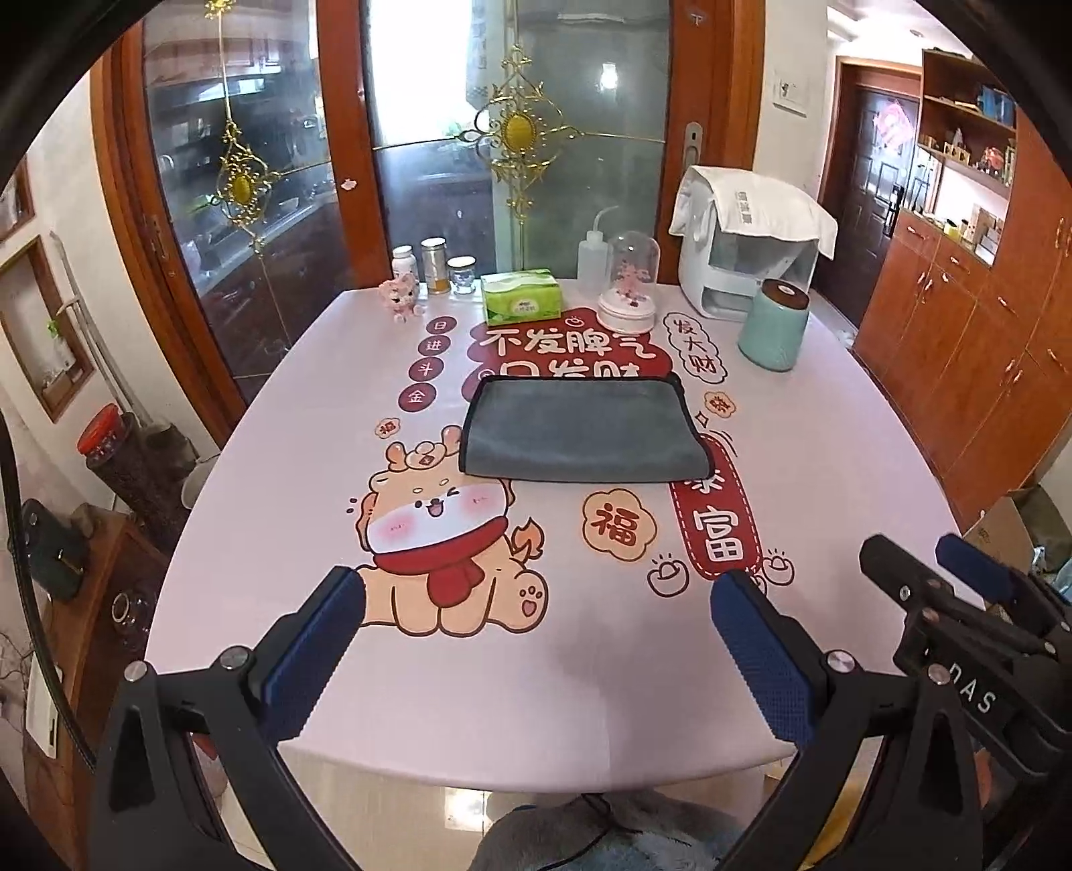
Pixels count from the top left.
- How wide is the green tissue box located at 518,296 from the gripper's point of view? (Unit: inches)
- Approx. 5.4in
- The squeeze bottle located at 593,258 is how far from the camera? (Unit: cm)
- Approx. 73.5cm
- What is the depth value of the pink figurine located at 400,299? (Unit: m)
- Approx. 0.697m
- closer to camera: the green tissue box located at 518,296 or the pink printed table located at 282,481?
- The pink printed table
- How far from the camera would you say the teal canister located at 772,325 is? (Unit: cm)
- Approx. 56.7cm
